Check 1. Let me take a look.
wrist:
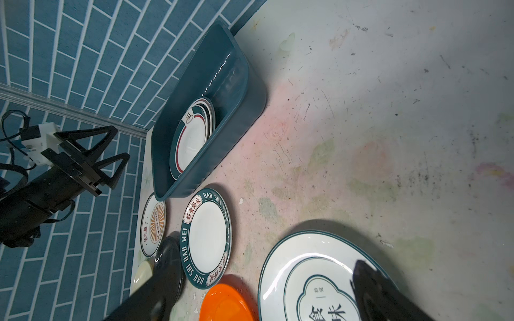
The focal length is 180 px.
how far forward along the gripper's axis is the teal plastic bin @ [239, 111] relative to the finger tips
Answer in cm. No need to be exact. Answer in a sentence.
Moving straight along its axis, the tool tip reaches the level of the teal plastic bin @ [239, 111] after 24 centimetres.

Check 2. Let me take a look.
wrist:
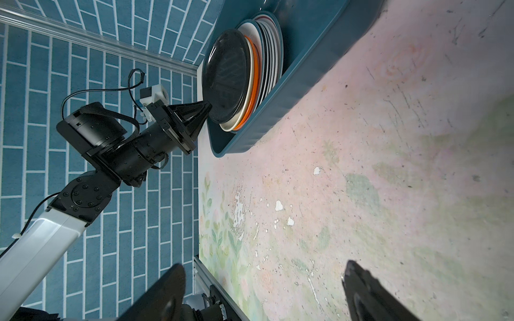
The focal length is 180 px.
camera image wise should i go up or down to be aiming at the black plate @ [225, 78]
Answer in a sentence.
For pointing at the black plate @ [225, 78], the required shift in the wrist image is up.

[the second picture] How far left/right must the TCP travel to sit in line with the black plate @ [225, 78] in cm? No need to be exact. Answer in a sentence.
The left/right displacement of the black plate @ [225, 78] relative to the tool tip is 6 centimetres to the left.

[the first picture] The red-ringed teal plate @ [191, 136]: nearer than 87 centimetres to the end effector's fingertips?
yep

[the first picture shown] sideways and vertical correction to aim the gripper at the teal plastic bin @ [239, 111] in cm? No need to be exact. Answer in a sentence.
The gripper is lined up with the teal plastic bin @ [239, 111] once it moves 3 centimetres to the left and 3 centimetres up.

